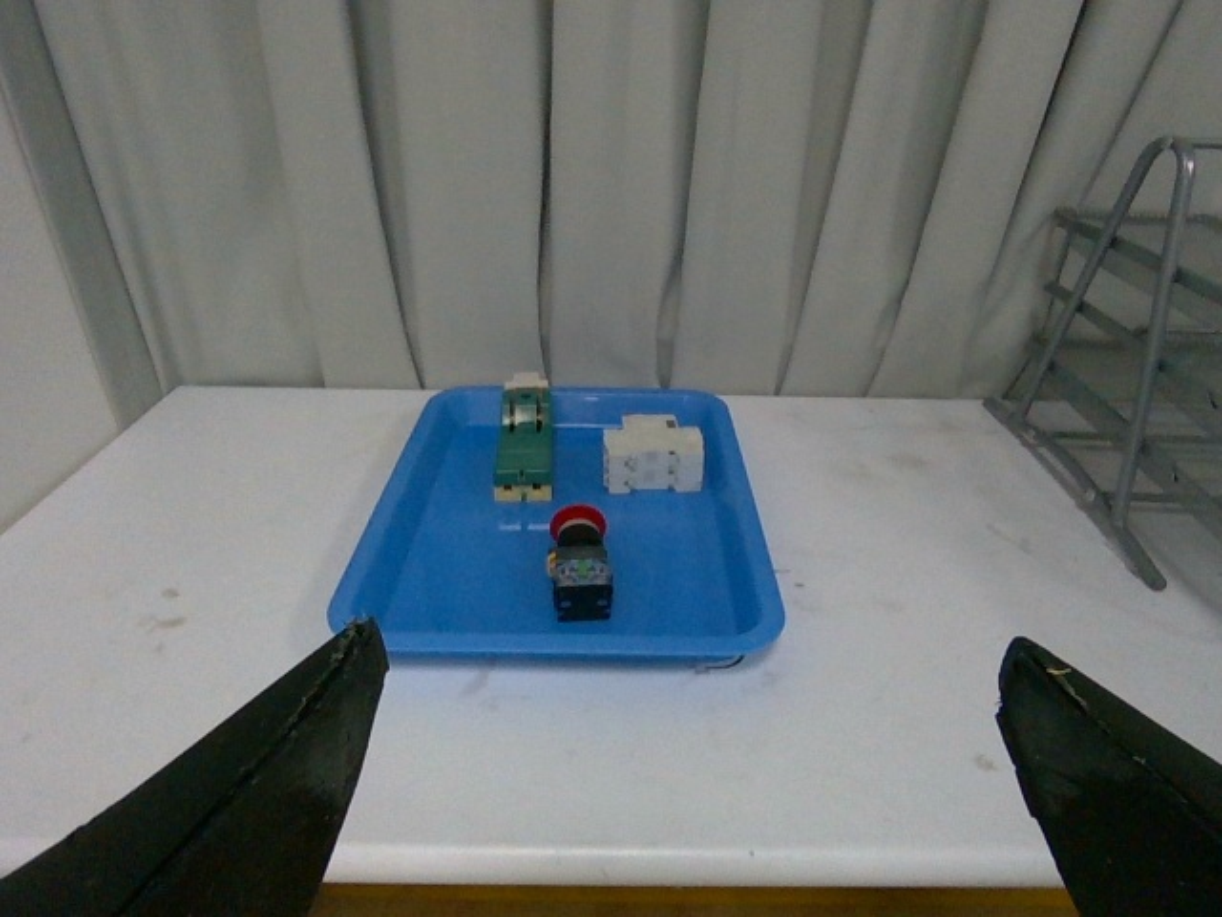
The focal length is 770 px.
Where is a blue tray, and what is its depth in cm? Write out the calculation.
Position in the image: (421, 575)
Opposite edges: (371, 518), (761, 528)
Span in the image = sqrt((761 - 371)^2 + (528 - 518)^2) = 390 px
Real span ≈ 26.2 cm
Distance from the camera = focal length * real span / span in the image = 770 * 26.2 / 390 = 51.7 cm
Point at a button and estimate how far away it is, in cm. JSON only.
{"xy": [583, 566], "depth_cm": 47.9}
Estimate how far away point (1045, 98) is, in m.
0.578
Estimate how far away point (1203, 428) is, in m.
0.489
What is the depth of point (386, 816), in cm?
36.2
